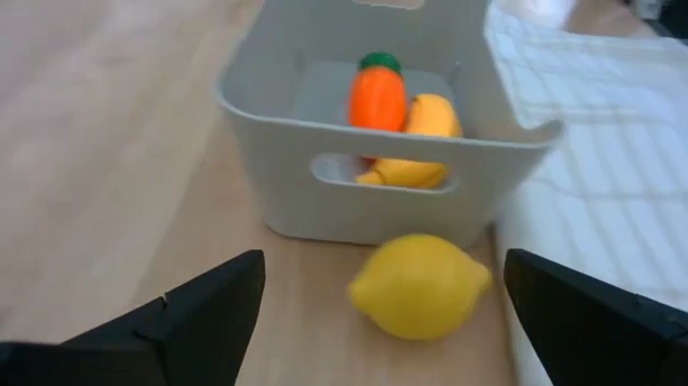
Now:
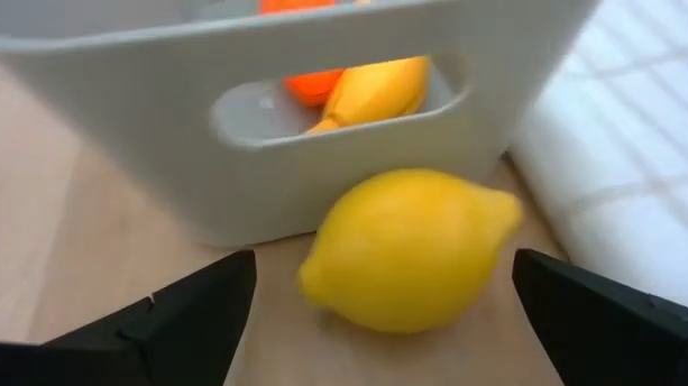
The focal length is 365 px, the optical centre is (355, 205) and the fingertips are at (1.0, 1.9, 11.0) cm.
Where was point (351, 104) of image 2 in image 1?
[391, 169]
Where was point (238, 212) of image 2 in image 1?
[303, 217]
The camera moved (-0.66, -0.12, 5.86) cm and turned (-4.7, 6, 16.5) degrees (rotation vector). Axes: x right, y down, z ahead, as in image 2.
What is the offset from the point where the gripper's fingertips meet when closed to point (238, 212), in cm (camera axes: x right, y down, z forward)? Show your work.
In image 1: (303, 217)
Lens distortion: small
With the camera's turn undone = (303, 217) rotated by (4.7, -6, -16.5) degrees = (265, 207)
Disparity in x = 265 − 238 = 27 px
Pixels from centre = 265 − 355 = -90 px
Depth = (focal length × move right − pixels from centre × move ahead) / disparity = (365 × (-0.66) − (-90) × 5.86) / 27 = (-240.9 − (-527.4)) / 27 = 286.5 / 27 = 10.6 cm
Right of the camera = (x − centre x) × depth / focal length = (238 − 355) × 10.6 / 365 = -3.4 cm
Down from the camera = (y − centre y) × depth / focal length = (212 − 205) × 10.6 / 365 = 0.2 cm
From the fingertips = (right, down, depth) − fingertips = (-3.4, 0.2, 10.6) − (1.0, 1.9, 11.0) = (-4.4, -1.7, -0.4) cm
Would the fingertips close on that exact spot? maybe
